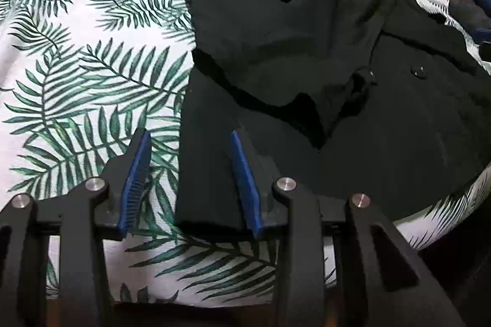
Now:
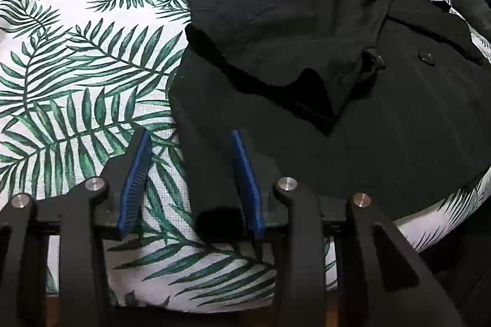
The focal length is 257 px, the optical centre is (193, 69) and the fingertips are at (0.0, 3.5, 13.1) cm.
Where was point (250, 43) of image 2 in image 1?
[251, 65]
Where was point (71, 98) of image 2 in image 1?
[87, 116]
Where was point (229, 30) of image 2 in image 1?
[231, 53]
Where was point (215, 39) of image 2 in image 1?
[219, 62]
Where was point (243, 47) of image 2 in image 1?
[244, 69]
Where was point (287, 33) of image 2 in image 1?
[284, 55]
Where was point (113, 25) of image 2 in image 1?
[123, 45]
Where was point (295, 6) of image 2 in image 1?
[293, 27]
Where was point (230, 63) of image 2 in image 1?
[233, 84]
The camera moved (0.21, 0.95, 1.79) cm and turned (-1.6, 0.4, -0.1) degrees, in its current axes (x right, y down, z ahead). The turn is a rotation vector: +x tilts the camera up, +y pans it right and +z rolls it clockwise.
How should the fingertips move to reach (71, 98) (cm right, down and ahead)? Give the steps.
Match in image 1: (87, 116)
Lens distortion: too large to triangulate
Estimated depth: about 14.7 cm
Right of the camera: about -7.6 cm
Down from the camera: about 1.8 cm
From the fingertips = (right, down, depth) - fingertips = (-7.6, 1.8, 14.7) - (0.0, 3.5, 13.1) = (-7.6, -1.7, 1.6) cm
Between the fingers? no
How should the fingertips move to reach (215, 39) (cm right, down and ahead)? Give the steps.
Match in image 1: (219, 62)
Lens distortion: small
Corrected for the turn = (219, 62) rotated by (1.6, -0.4, 0.1) degrees = (217, 55)
Disparity in y = 55 - 39 = 16 px
Pixels from centre = 55 - 69 = -14 px
Depth = (focal length * move down - pixels from centre * move ahead) / disparity = (257 * 0.95 - (-14) * 1.79) / 16 = (244.15 - (-25.06)) / 16 = 269.21 / 16 = 16.8 cm
Right of the camera = (x - centre x) * depth / focal length = (215 - 193) * 16.8 / 257 = 1.4 cm
Down from the camera = (y - centre y) * depth / focal length = (39 - 69) * 16.8 / 257 = -2.0 cm
From the fingertips = (right, down, depth) - fingertips = (1.4, -2.0, 16.8) - (0.0, 3.5, 13.1) = (1.4, -5.5, 3.7) cm
Between the fingers? no
